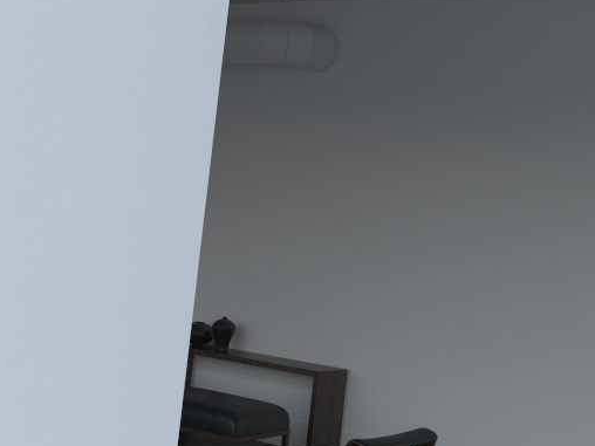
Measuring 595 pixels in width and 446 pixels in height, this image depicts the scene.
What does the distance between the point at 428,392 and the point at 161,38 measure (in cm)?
613

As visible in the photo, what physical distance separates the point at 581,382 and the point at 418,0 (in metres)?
2.77

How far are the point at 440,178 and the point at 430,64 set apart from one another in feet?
2.59

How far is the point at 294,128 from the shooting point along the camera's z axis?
7585 millimetres

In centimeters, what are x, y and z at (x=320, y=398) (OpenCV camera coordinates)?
(15, 115, 686)

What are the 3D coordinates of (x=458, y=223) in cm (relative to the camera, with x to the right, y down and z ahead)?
(106, 0, 682)

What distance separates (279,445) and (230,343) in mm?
838

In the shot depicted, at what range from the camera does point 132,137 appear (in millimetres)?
912

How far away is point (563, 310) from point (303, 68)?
2.60 m

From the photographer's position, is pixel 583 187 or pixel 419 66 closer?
pixel 583 187

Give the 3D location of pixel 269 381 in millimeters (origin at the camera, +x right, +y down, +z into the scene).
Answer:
(-197, 1134, 7522)

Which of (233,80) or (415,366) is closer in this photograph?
(415,366)

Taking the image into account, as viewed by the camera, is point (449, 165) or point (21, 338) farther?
point (449, 165)

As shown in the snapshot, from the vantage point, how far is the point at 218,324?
24.5 ft

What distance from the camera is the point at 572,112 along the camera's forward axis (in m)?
6.46

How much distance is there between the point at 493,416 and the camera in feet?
21.6

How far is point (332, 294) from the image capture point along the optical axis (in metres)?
7.30

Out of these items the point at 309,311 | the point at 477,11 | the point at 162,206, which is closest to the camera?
the point at 162,206

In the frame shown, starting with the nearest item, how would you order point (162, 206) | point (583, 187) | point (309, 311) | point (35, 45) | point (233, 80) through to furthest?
point (35, 45) → point (162, 206) → point (583, 187) → point (309, 311) → point (233, 80)

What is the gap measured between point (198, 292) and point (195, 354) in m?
0.69

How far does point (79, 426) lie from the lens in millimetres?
886

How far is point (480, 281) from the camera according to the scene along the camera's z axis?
6706 mm

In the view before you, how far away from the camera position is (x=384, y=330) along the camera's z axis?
706cm
